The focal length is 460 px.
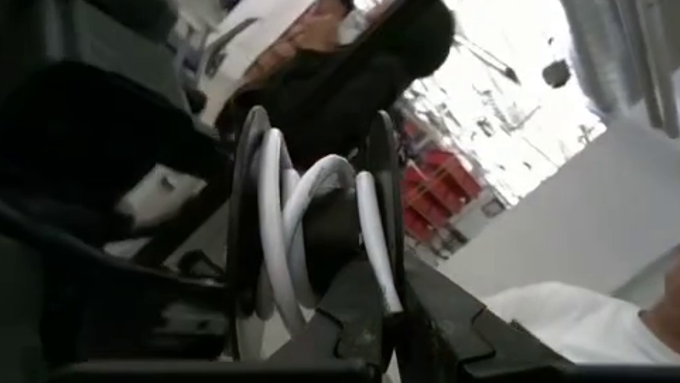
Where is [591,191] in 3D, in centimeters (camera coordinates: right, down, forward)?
(163.5, 0.1, 295.9)

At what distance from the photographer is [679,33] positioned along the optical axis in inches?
99.99

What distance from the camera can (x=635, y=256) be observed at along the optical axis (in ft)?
8.444

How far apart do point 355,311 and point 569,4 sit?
132.28 inches

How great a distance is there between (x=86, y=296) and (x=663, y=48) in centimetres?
298.2

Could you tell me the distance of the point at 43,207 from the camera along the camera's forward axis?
0.151 meters

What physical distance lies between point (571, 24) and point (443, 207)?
2.198 metres

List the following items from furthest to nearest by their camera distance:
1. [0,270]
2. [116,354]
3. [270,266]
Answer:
[116,354] → [0,270] → [270,266]

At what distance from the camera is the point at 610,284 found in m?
2.580

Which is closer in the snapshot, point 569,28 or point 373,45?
point 373,45

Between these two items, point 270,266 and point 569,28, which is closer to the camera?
point 270,266

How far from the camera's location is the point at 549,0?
2956mm

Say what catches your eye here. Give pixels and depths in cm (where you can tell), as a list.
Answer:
- white cord (273,215)
- spool (307,238): 11.0 cm

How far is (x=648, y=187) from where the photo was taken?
8.974 feet

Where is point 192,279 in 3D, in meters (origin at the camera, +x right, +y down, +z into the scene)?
(-0.057, 0.034, 0.177)

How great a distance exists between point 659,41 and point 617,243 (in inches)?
44.75

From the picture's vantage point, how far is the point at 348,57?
2.293ft

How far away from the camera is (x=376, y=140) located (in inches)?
4.68
